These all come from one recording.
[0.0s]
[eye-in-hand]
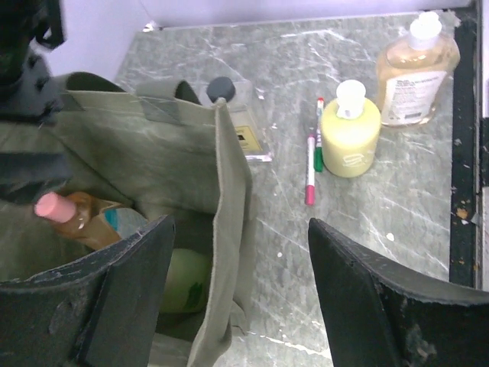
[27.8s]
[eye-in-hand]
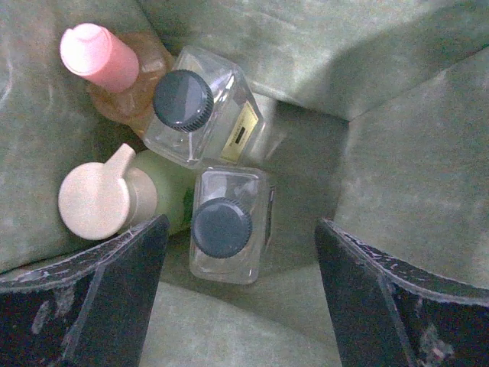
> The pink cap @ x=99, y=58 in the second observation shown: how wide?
29 millimetres
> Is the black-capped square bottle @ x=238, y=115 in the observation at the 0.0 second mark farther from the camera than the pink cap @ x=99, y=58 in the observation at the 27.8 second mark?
yes
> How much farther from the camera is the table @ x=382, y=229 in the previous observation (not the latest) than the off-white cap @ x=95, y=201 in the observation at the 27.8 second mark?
243 millimetres
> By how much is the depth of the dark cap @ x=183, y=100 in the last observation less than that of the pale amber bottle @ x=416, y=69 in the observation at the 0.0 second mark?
177 millimetres
